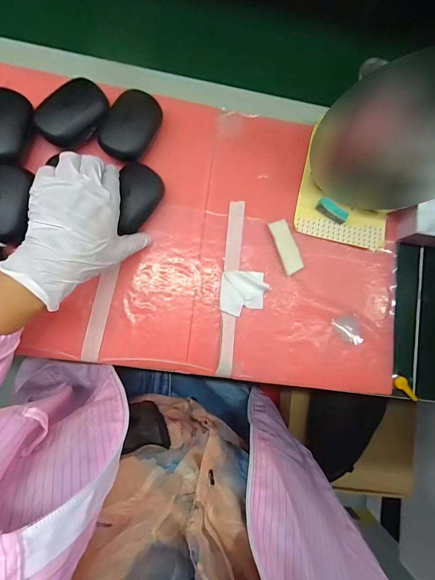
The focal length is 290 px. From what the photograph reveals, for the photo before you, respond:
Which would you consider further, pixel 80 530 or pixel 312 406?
pixel 312 406

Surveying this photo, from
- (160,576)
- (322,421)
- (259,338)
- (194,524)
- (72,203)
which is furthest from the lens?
(322,421)

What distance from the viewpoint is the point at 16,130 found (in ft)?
1.10

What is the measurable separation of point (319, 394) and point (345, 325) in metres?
0.23

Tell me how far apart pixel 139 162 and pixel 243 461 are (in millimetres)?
343

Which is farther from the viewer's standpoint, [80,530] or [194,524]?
[194,524]

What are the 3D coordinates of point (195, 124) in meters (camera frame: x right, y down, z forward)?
(-0.028, -0.213, 0.378)

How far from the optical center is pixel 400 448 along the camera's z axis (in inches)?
22.07

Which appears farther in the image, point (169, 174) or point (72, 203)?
point (169, 174)

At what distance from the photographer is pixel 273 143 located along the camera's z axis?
392 millimetres

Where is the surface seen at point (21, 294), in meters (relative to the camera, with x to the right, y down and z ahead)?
(-0.175, 0.004, 0.262)

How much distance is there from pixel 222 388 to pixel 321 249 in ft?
0.89

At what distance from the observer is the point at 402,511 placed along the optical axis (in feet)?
2.88

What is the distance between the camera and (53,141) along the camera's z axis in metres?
0.34

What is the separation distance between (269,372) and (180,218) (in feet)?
0.73

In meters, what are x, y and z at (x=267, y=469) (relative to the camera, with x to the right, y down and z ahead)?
(0.046, 0.165, 0.270)

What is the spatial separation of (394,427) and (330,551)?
0.42 m

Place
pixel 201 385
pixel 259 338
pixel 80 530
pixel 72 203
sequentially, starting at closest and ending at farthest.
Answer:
pixel 80 530 → pixel 72 203 → pixel 259 338 → pixel 201 385

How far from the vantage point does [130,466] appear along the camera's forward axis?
20.4cm

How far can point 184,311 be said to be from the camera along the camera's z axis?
0.36 metres

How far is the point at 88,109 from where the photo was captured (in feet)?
1.12

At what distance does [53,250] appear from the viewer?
0.839ft

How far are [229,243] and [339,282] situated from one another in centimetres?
15.2
